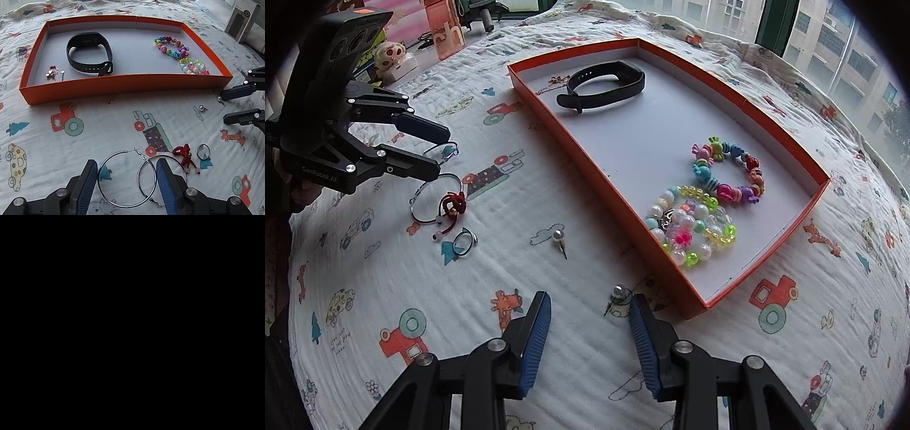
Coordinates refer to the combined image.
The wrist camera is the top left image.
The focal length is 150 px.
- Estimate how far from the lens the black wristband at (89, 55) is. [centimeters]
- 22.5 cm
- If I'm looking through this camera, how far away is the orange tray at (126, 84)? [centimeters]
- 17.7 cm
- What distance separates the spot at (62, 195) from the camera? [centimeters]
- 6.9 cm
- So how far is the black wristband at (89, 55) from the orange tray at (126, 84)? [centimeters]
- 9.6 cm
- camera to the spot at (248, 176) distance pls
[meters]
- 0.141 m
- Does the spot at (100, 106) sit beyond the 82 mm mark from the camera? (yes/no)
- yes
